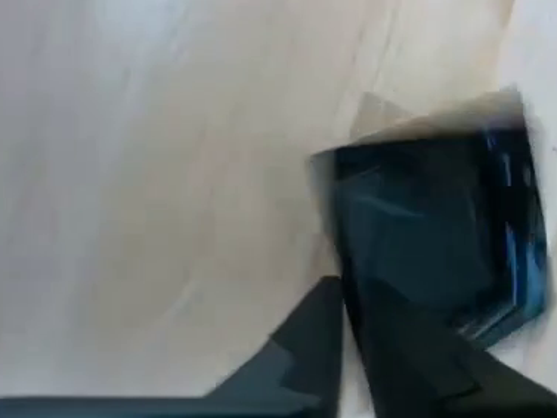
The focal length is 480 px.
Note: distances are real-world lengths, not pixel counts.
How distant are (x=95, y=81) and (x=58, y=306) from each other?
4.6 centimetres

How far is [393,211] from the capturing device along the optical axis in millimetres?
112

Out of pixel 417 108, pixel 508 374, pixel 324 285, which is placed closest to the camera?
pixel 508 374

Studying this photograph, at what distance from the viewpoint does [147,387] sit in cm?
10.6

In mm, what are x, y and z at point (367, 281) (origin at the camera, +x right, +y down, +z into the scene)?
(20, 16, 105)

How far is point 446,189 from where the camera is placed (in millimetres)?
115

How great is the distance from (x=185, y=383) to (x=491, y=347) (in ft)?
0.286

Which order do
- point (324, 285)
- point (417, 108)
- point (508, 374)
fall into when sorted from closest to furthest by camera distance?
point (508, 374) < point (324, 285) < point (417, 108)

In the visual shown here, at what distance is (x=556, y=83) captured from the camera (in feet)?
0.465

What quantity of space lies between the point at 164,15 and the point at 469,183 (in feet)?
0.263

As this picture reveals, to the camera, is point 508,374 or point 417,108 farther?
point 417,108

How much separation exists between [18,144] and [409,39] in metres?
0.094

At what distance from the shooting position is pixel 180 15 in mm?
103

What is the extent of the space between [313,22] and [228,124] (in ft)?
0.106

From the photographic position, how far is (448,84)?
12.8 centimetres

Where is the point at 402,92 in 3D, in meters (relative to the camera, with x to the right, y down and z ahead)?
(0.032, -0.030, 0.123)

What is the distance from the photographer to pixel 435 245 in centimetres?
11.5

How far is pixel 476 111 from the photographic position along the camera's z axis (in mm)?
131

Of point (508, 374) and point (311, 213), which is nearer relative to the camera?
point (508, 374)

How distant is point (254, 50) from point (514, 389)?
0.279ft

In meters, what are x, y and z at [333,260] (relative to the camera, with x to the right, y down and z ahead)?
(0.014, 0.013, 0.118)

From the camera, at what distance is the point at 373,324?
88mm
